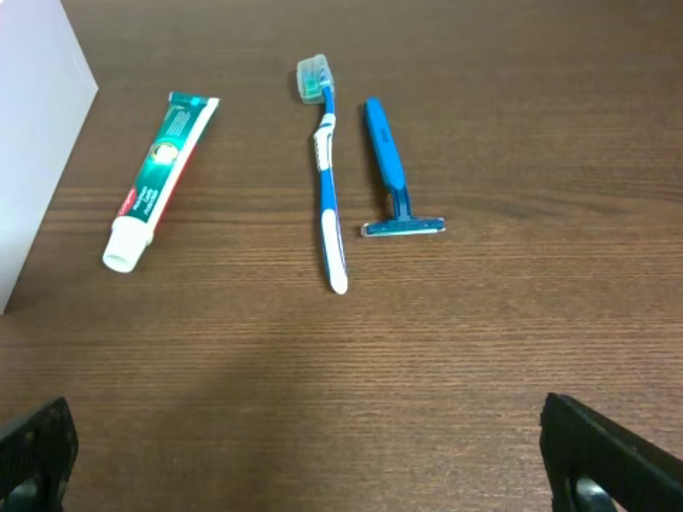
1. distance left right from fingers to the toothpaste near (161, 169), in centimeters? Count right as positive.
-7.9
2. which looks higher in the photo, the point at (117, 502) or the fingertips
the fingertips
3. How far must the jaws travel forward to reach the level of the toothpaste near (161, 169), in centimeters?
19.2
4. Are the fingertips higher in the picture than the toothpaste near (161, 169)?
no
